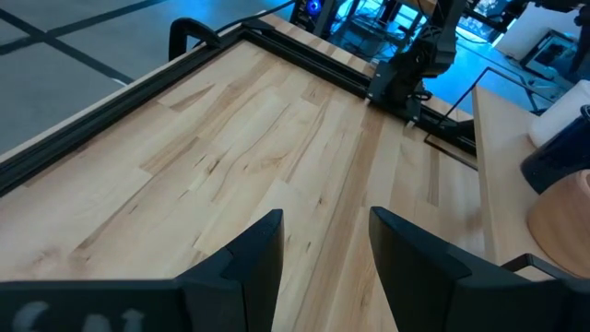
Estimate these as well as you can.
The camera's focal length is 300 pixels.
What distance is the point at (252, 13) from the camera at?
276.5 centimeters.
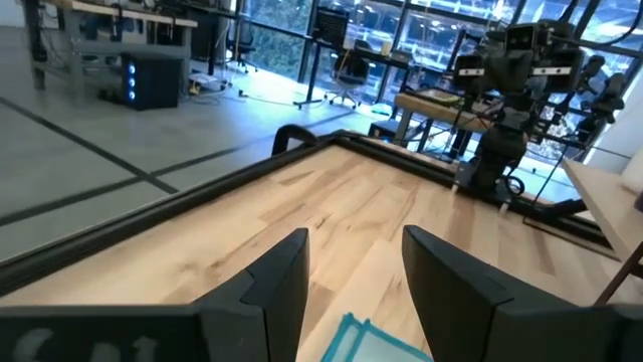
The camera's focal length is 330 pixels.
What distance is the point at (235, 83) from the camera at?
489.2 centimeters.
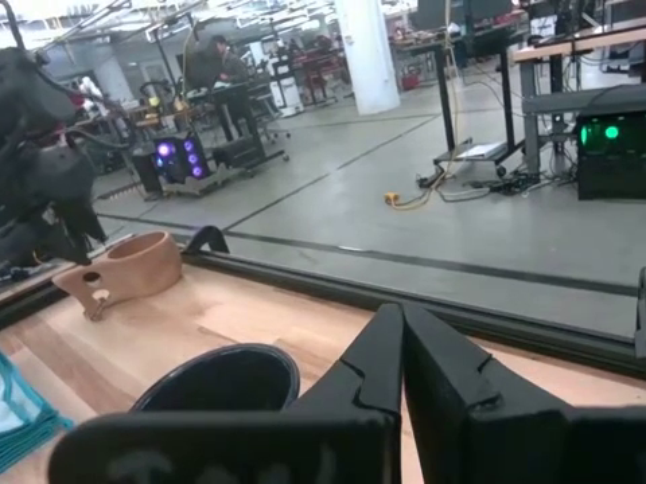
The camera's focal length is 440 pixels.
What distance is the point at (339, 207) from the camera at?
344.4 centimeters.
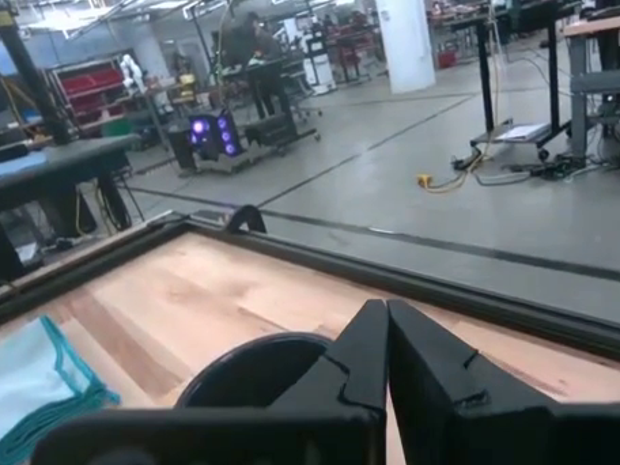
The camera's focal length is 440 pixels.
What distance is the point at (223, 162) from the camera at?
493.3 centimeters.
